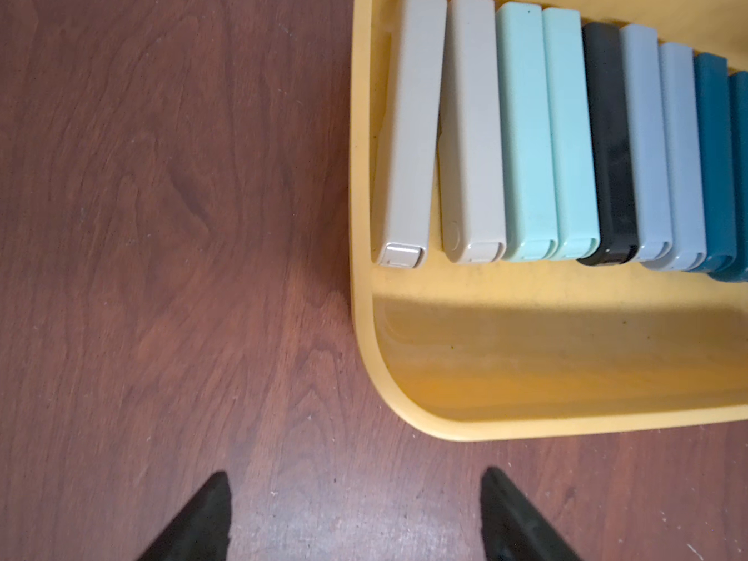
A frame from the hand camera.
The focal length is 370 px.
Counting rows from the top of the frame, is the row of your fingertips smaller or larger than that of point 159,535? smaller
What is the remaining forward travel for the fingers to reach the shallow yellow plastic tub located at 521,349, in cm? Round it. 12 cm
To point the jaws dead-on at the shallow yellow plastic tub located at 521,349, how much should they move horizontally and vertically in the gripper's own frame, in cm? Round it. 10 cm right / 6 cm down
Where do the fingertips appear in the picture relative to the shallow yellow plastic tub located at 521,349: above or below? below
